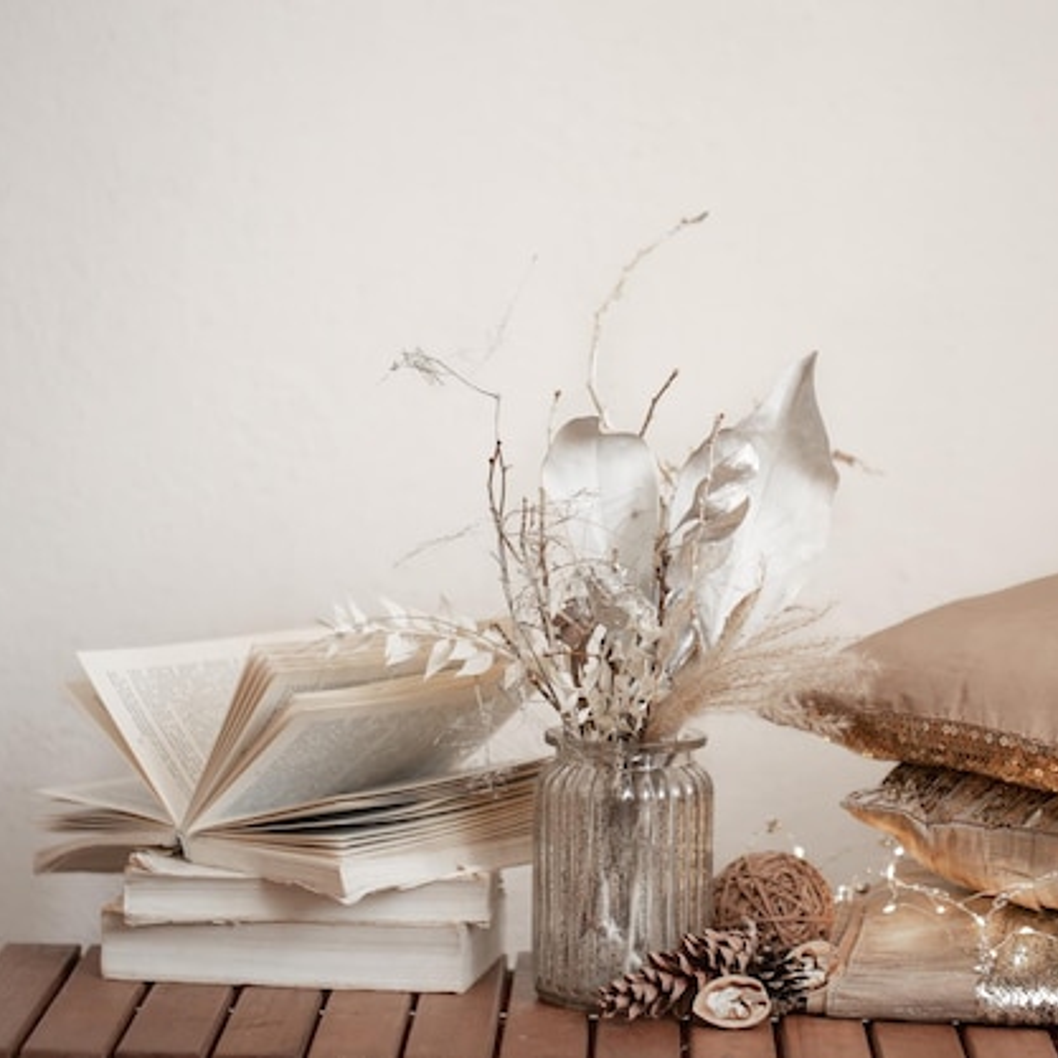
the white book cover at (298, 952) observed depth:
4.7 feet
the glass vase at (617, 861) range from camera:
4.5 feet
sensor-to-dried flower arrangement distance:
4.6 feet
